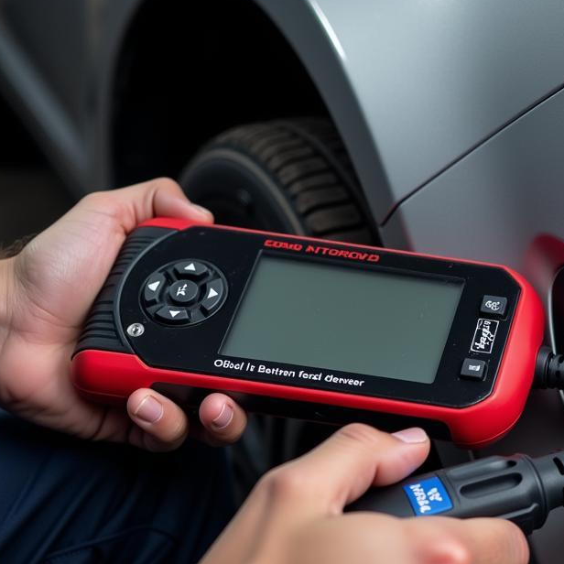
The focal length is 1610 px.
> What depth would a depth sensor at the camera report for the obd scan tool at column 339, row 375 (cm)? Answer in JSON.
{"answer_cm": 67.5}
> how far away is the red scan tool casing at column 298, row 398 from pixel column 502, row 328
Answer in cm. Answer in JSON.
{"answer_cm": 9.0}
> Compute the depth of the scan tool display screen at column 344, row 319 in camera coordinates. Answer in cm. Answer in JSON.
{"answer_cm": 69.8}
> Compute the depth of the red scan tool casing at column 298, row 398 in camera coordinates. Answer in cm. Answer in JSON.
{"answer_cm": 67.8}
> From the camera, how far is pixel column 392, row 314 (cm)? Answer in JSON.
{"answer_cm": 69.4}
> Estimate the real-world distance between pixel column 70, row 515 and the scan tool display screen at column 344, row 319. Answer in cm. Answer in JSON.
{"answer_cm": 17.0}
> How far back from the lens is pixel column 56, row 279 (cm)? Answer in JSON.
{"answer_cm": 75.9}
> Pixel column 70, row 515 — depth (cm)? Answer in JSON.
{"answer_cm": 76.2}
